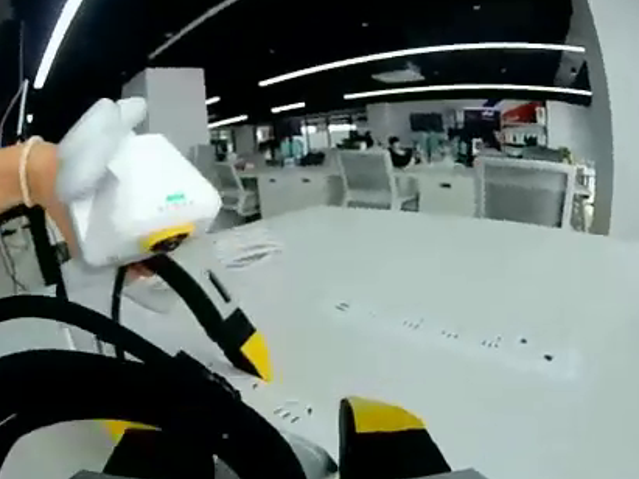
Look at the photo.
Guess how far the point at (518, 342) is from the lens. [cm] About 26.1cm
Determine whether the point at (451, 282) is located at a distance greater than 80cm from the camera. Nope
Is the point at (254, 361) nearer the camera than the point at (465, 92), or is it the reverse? The point at (254, 361)
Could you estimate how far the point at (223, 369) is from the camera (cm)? About 23.0cm
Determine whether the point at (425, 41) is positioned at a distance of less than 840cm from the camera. Yep
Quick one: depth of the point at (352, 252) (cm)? About 54.9cm
